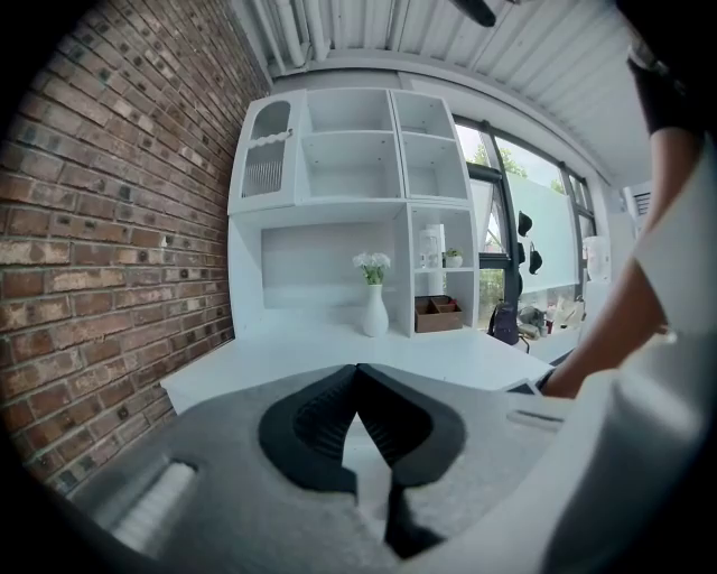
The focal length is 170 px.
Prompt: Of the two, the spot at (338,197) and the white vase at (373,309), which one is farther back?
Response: The spot at (338,197).

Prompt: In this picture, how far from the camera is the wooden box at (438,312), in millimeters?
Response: About 618 mm.

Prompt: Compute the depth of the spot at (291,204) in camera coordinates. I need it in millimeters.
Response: About 548 mm.

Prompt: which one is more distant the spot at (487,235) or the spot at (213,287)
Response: The spot at (487,235).

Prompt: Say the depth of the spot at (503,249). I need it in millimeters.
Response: About 1271 mm.

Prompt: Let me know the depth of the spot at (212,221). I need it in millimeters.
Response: About 582 mm.

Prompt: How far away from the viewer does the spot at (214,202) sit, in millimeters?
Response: About 580 mm.

